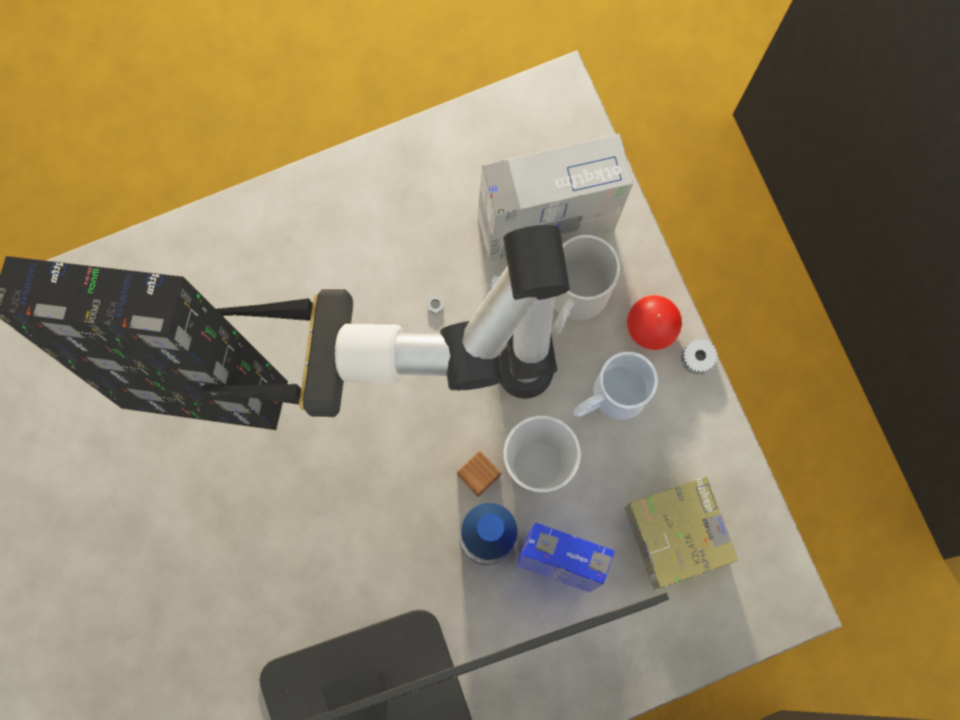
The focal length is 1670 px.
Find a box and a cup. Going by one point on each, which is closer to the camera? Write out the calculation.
Box: at (565, 558), depth ≈ 182.4 cm
Cup: at (542, 454), depth ≈ 200.8 cm
Comparison: 182.4 < 200.8
Closer to the camera: box
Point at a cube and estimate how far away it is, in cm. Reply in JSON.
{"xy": [478, 473], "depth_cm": 196.8}
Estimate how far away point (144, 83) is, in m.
2.763
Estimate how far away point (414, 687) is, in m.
1.493
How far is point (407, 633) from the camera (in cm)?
195.7
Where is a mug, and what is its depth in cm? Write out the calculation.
Position in the image: (622, 387)
Edges: (605, 414), (644, 357)
Apparent size = √((644 - 605)² + (414 - 357)²) = 69 px
True size ≈ 8.2 cm
Depth = focal length × true size / apparent size = 1670 × 8.2 / 69 = 198.5 cm
